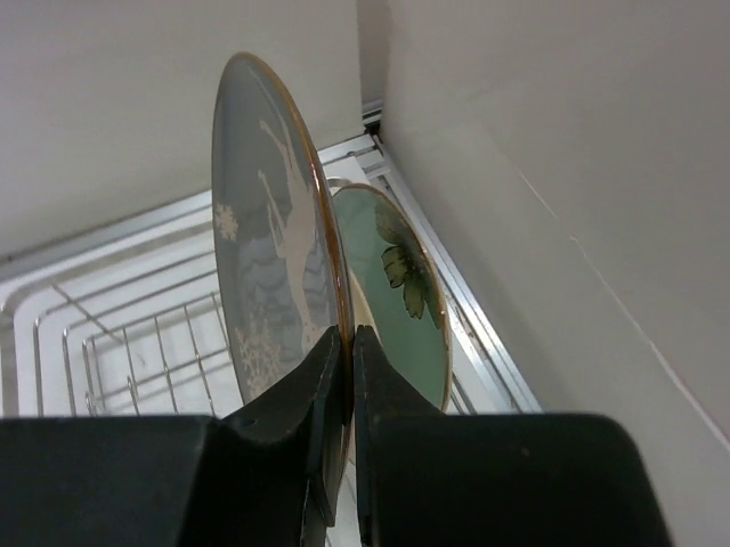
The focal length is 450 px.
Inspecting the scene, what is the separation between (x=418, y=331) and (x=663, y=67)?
0.642ft

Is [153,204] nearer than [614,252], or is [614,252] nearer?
[614,252]

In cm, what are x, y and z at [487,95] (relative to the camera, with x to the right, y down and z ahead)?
(9.5, -14.4, 35.6)

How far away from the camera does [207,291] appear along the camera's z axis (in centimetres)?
48.0

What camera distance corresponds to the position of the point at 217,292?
0.477 meters

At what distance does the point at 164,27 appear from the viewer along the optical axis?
395mm

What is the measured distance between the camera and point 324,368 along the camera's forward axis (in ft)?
0.337

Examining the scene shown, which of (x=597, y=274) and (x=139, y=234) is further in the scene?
(x=139, y=234)

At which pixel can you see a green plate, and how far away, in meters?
[405, 286], 0.315 meters

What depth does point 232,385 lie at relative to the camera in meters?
0.433

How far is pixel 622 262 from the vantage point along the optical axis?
0.955 feet

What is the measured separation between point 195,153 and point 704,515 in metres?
0.566

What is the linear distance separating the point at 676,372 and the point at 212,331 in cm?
39.4

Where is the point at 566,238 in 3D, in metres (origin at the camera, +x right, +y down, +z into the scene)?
(0.148, -0.028, 0.335)

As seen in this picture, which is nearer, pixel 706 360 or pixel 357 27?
pixel 706 360

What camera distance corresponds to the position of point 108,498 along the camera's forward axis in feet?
0.099

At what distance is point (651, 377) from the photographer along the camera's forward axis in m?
0.304

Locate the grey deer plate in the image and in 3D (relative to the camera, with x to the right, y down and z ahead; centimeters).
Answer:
(269,217), at (-4.4, -2.7, 20.4)

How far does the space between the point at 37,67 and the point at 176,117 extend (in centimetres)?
12.2
